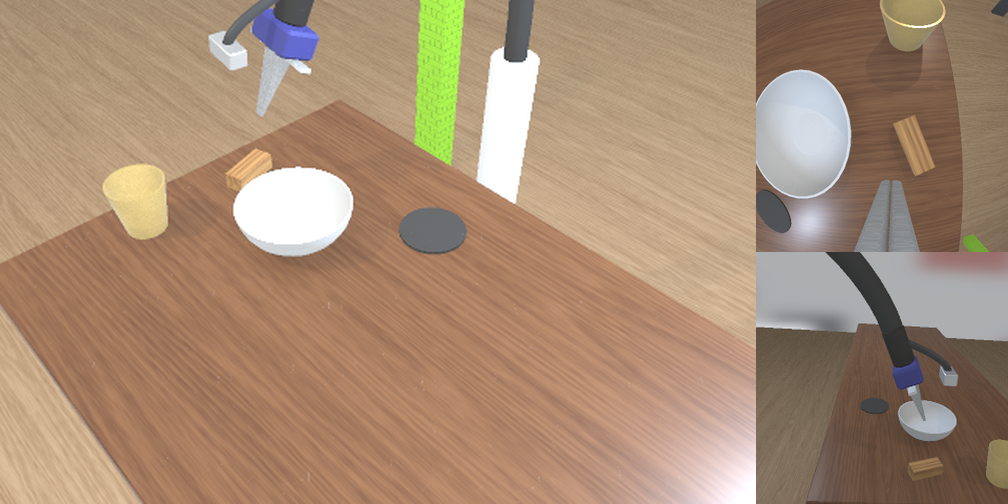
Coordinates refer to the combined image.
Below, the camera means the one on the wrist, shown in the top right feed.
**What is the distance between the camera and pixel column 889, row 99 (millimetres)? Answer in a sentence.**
The distance between the lens and pixel column 889, row 99 is 221 millimetres.

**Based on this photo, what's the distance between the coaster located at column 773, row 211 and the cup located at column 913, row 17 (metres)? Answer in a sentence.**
The estimated distance from the cup located at column 913, row 17 to the coaster located at column 773, row 211 is 0.429 metres.

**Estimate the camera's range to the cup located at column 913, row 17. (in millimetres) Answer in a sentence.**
Along the camera's viewing axis, the cup located at column 913, row 17 is 202 millimetres out.

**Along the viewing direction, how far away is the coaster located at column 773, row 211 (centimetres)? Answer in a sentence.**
Relative to the camera, the coaster located at column 773, row 211 sits at a depth of 21.9 centimetres.

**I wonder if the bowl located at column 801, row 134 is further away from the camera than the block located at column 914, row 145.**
Yes.

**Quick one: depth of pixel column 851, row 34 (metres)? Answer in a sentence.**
Measured from the camera, pixel column 851, row 34 is 0.228 metres away.

